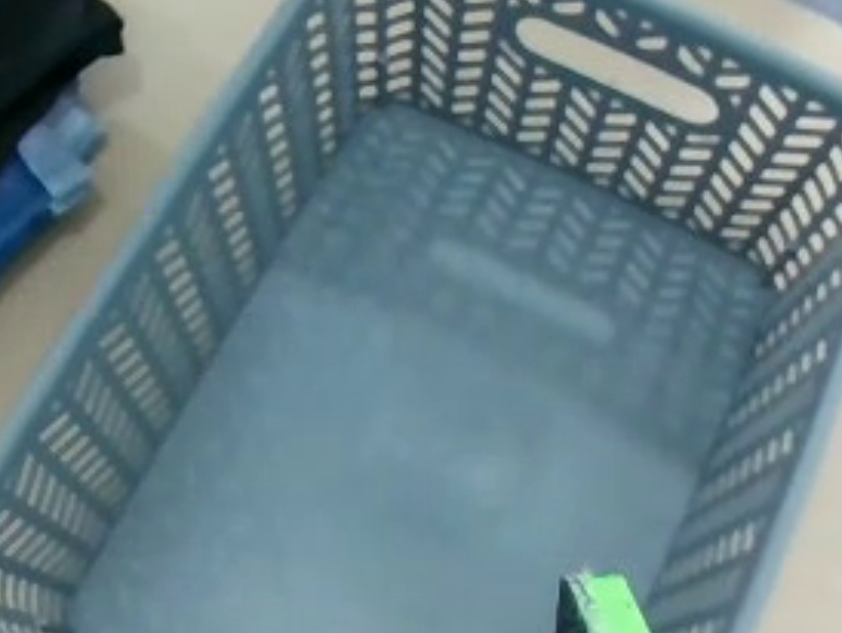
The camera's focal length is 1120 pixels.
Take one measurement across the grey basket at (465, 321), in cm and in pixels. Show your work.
True span ≈ 22.1 cm
Opposite edges: (140, 230), (769, 585)
Span in the image = √((769 − 140)² + (585 − 230)²) = 722 px
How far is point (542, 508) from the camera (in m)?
0.433
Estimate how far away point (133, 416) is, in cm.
40.8
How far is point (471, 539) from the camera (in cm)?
43.0
